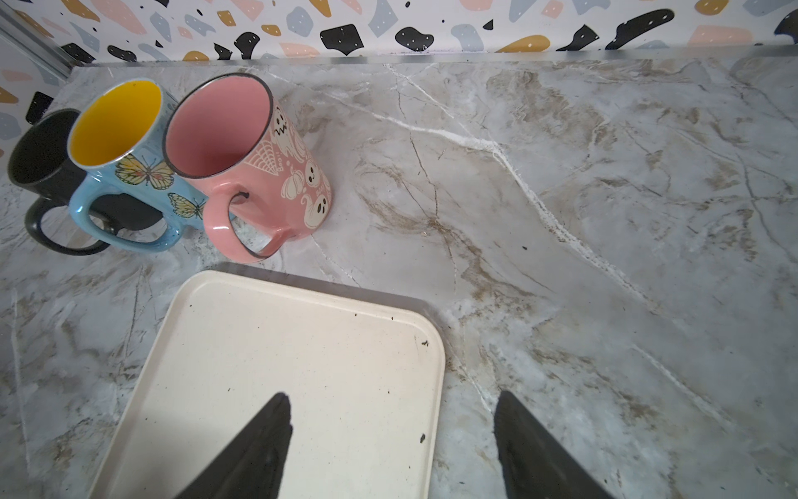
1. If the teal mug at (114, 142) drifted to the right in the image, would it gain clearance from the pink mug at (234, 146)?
No
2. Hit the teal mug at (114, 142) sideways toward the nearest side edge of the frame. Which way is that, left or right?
Left
